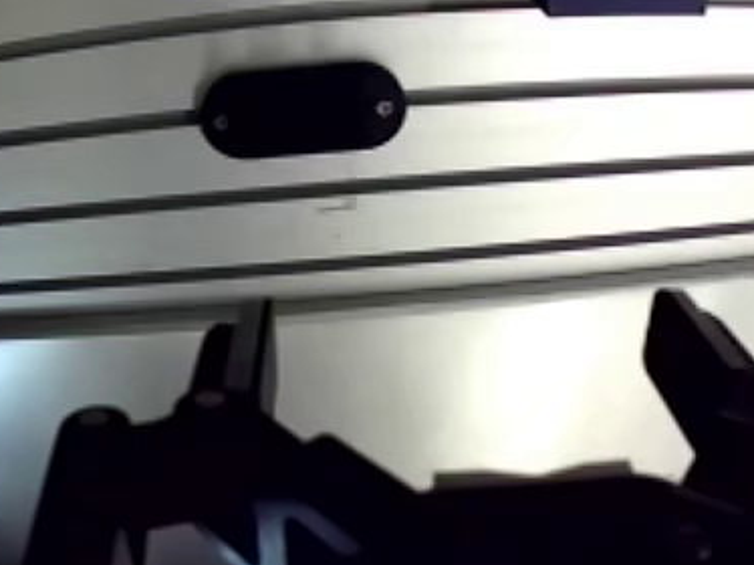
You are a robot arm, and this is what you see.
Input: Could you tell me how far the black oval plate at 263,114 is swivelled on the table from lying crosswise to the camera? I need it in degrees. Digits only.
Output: 3
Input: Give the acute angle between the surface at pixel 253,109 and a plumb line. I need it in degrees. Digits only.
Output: 75
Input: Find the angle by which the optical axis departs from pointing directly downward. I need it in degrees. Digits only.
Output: 35
